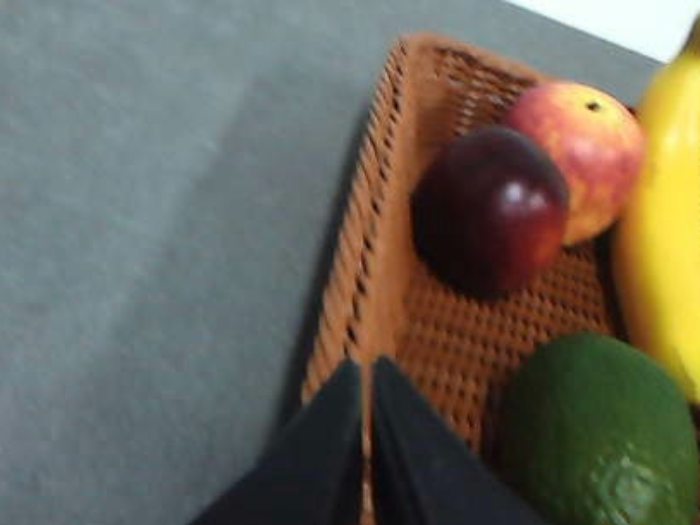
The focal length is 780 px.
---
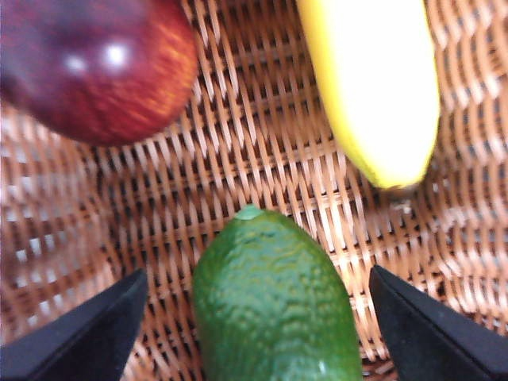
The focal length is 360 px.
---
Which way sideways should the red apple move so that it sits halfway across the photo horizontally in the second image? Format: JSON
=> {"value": "right"}
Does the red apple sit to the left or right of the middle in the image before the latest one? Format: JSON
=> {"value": "right"}
